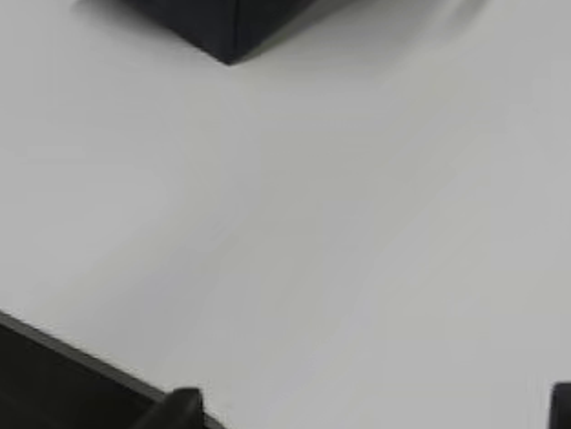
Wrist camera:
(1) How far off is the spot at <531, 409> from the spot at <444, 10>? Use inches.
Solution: approx. 9.9 in
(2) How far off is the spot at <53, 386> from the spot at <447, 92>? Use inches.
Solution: approx. 36.0 in
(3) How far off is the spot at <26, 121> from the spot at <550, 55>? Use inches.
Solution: approx. 11.0 in
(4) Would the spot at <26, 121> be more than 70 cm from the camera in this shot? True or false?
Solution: false
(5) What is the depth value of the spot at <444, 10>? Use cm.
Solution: approx. 51.4 cm
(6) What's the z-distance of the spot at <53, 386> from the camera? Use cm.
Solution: approx. 124.4 cm
